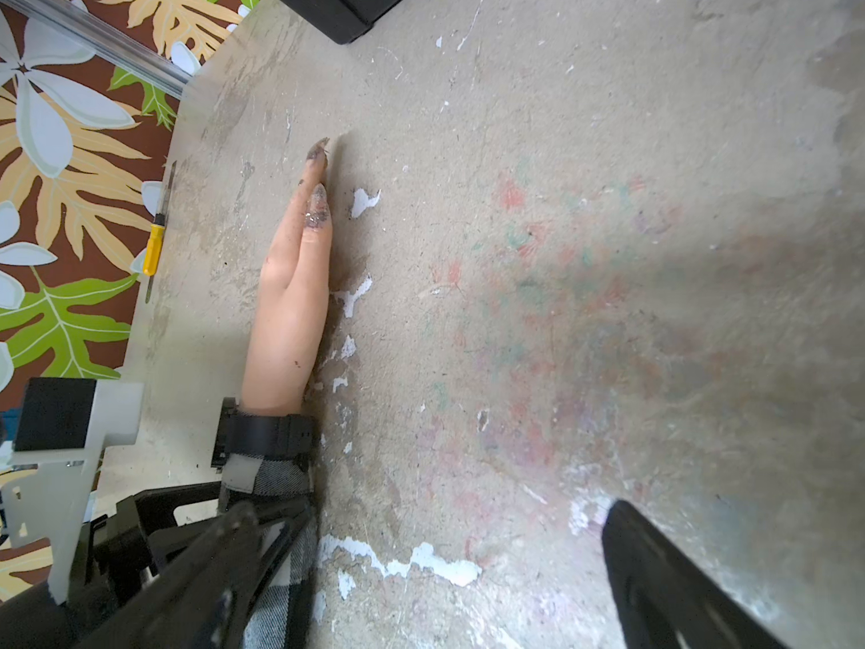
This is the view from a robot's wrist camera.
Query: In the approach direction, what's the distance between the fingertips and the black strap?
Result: Looking down the gripper's axis, the fingertips are behind the black strap by 10.9 cm.
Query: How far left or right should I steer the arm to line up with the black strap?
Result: To line the gripper up with the black strap, it needs to move 10.0 cm left.
